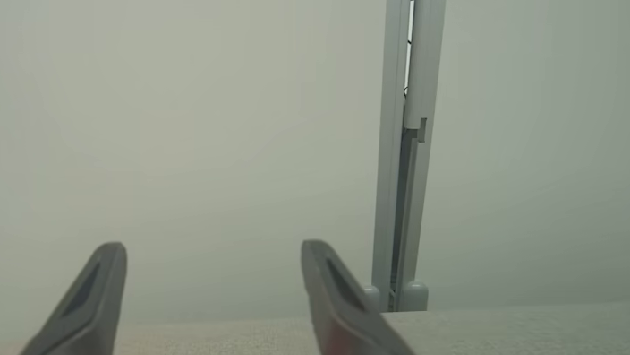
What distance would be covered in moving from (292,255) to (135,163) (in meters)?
0.283

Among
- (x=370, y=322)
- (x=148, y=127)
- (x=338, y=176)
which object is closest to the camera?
(x=370, y=322)

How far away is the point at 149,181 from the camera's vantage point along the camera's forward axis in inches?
25.20

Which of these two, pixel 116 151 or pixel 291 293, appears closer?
pixel 116 151

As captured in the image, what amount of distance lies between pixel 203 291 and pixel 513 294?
0.507m

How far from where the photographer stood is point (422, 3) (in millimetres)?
633

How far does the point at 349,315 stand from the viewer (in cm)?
8.2

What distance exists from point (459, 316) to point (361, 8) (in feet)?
1.304

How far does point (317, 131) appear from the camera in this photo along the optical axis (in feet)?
2.143

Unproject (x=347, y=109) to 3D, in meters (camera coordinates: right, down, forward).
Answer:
(0.043, -0.093, 0.650)

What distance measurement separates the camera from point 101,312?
0.073 meters

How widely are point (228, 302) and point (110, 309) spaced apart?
0.671m

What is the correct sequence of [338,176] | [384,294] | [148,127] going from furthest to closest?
[384,294]
[338,176]
[148,127]

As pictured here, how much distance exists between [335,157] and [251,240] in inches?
7.11

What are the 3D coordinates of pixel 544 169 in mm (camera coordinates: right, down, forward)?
(328, -8, 717)

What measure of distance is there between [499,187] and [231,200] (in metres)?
0.400

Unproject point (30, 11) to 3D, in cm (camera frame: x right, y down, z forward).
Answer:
(-38.1, -23.0, 55.2)

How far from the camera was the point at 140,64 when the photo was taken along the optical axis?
1.946ft

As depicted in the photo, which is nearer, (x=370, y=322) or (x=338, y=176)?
(x=370, y=322)

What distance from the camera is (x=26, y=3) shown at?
0.548 m

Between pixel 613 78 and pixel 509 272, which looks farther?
pixel 509 272

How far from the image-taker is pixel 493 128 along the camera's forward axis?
692 millimetres

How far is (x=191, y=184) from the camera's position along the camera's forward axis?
649 mm
